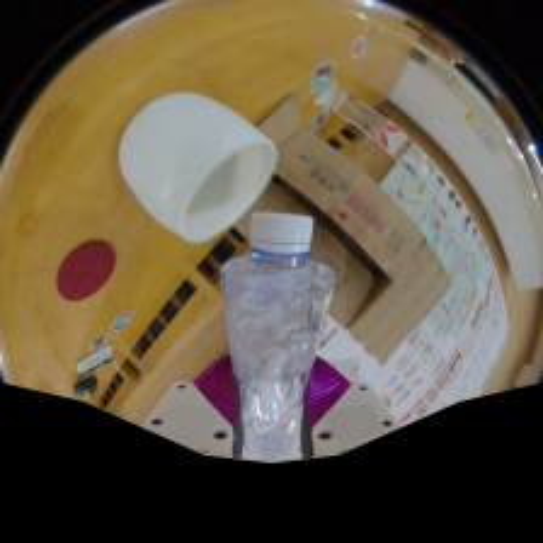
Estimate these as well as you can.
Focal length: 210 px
(1) Compute the depth of the surface at x=190, y=178 in camera coordinates. [cm] No need to be exact.
Solution: 9
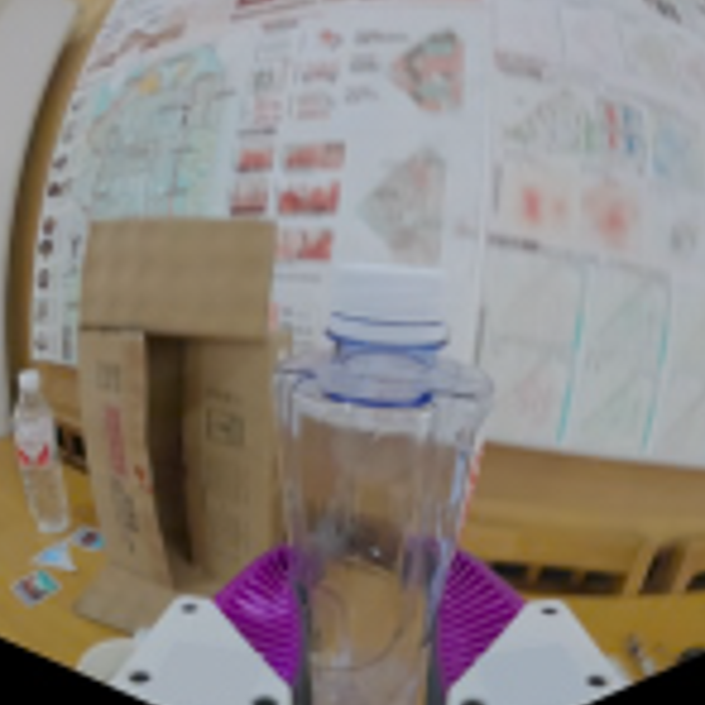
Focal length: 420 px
(2) Compute the depth of the surface at x=601, y=131 in camera coordinates. [cm] No need to be exact.
Solution: 40
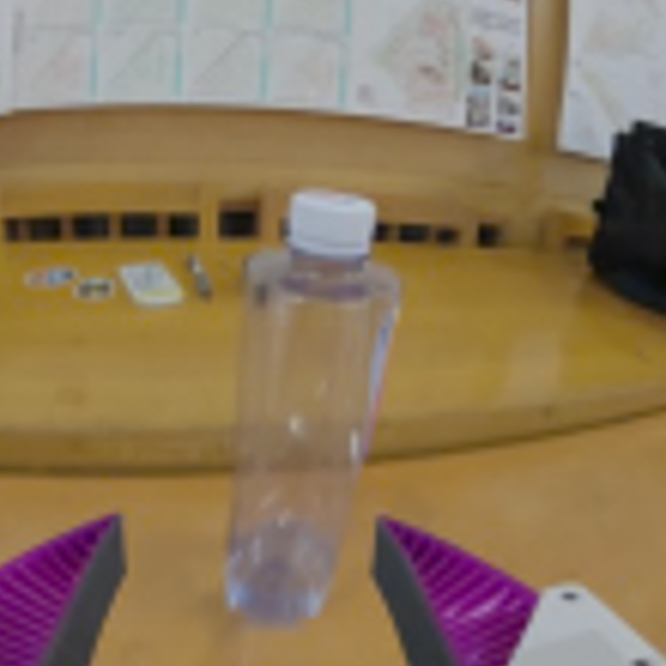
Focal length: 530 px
(3) Compute the depth of the surface at x=227, y=75 in camera coordinates. [cm] No need to be exact.
Solution: 69
